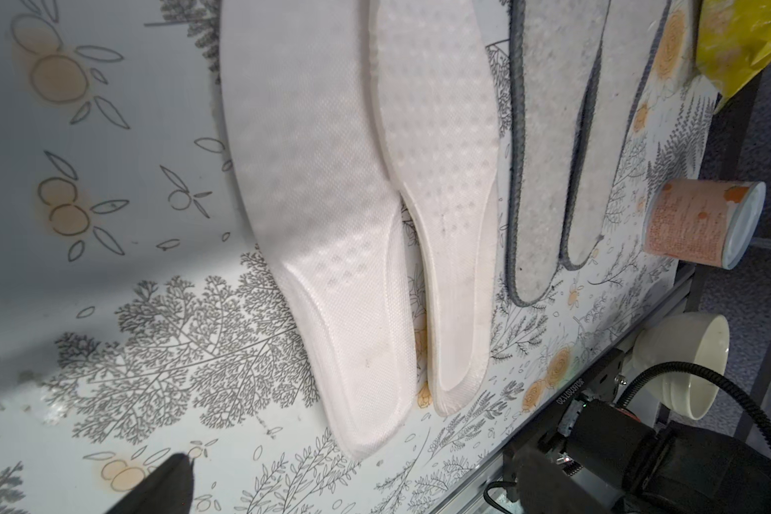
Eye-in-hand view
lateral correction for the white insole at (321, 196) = Left by 12 millimeters.
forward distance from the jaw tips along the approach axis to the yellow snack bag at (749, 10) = 239 millimeters.
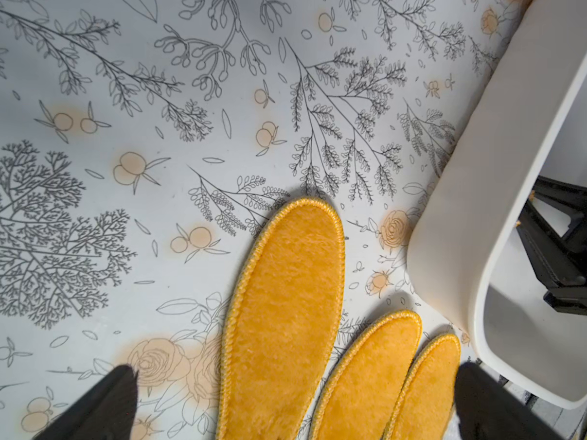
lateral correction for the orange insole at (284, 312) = Left by 4 millimeters.
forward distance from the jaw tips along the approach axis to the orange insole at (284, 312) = 85 millimeters.
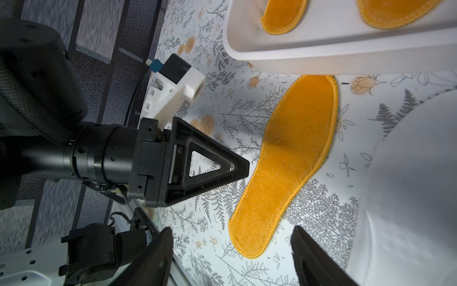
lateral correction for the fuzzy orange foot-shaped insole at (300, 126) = Right by 83 millimeters.
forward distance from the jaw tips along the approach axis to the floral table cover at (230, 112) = 206 millimeters.
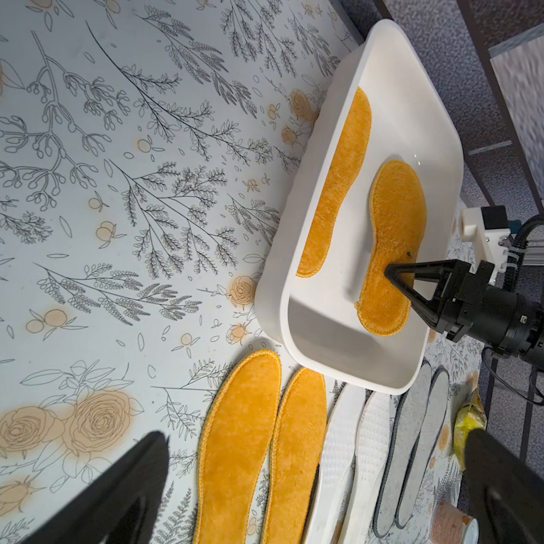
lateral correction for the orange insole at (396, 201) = Right by 118 millimeters.
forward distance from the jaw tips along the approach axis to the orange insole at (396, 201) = 357 millimeters.
